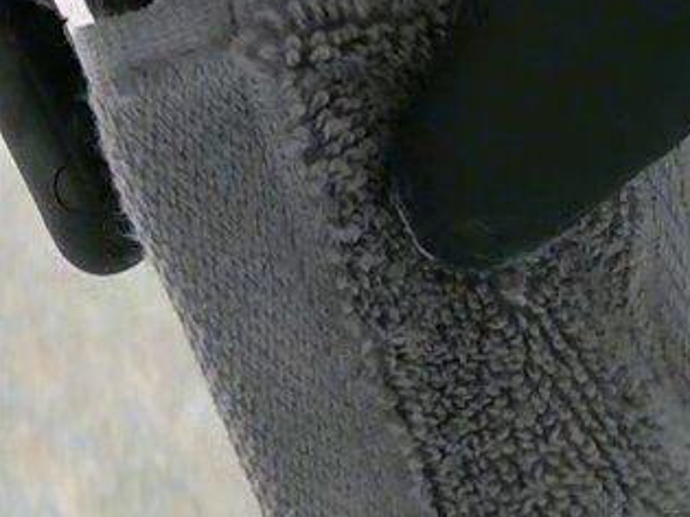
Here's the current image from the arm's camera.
Operator: Is the point at (158, 325) more distant from the camera than 160 centimetres?
Robot: No.
Operator: how far away is the point at (90, 288) from the camera in this shot
[cm]
Robot: 65.7 centimetres.
Operator: For this image, determine the depth of the point at (86, 303). [cm]
Robot: 65.4 centimetres.
Operator: Tell me how far into the scene the point at (130, 309) sits, measured from the camera. [cm]
Robot: 65.9 centimetres.
Operator: From the camera, how far is the point at (23, 226), in cm?
Robot: 65.6 centimetres.
Operator: From this vantage point, how far off is the point at (16, 426), in cm?
Robot: 62.8 centimetres.
